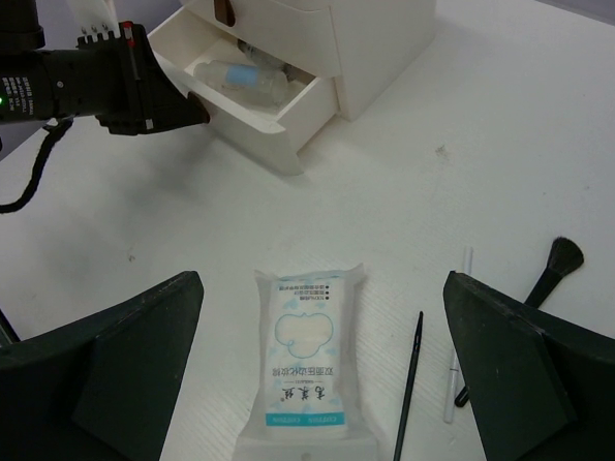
So in this frame, is the gripper off to the left or the right of the packet near (306, 426)?
Right.
which direction does the white stick near (451, 401) need to be dragged to reach the packet near (306, 426), right or left?
Left.
